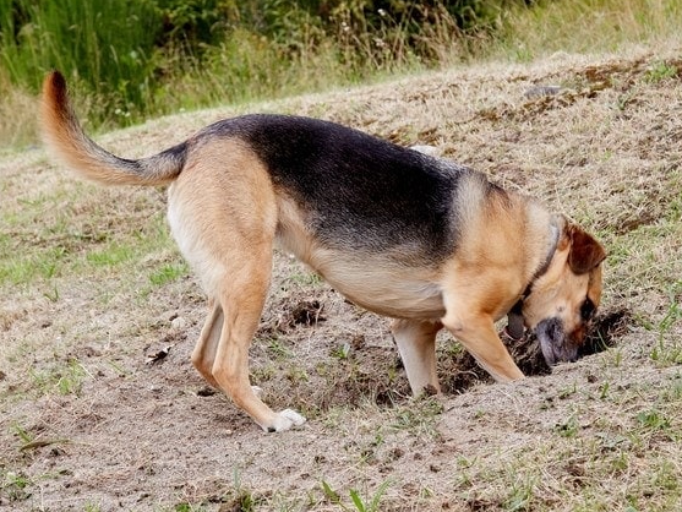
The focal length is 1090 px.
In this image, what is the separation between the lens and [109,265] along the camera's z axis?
748 cm

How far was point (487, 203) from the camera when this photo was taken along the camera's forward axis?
5.04 meters

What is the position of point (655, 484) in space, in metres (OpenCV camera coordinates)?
(1.00, 0.73, 3.46)

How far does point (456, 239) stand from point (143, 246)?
11.2 feet

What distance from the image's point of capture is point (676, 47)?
8464mm

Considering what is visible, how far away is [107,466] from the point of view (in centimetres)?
462

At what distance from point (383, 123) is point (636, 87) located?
1960mm

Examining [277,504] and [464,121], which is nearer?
[277,504]

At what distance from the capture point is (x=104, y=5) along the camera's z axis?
12.8 m

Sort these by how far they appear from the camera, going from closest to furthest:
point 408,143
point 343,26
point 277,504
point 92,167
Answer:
point 277,504, point 92,167, point 408,143, point 343,26

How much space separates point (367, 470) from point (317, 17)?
8.65 meters

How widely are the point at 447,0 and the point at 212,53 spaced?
9.93 ft

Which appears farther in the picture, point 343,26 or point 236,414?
point 343,26

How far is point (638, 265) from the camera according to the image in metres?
5.44

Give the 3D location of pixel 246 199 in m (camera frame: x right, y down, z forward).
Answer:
(-0.41, -0.25, 4.81)

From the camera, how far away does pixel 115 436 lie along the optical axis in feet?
16.0

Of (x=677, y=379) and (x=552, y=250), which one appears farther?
(x=552, y=250)

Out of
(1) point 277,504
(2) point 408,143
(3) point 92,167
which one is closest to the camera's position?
(1) point 277,504

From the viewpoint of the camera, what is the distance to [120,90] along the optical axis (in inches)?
493

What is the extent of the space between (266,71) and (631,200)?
632 cm

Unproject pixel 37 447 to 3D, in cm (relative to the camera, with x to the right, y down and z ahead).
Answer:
(-133, 84, 486)

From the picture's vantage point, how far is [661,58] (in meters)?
8.16

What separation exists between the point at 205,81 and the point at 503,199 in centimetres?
808
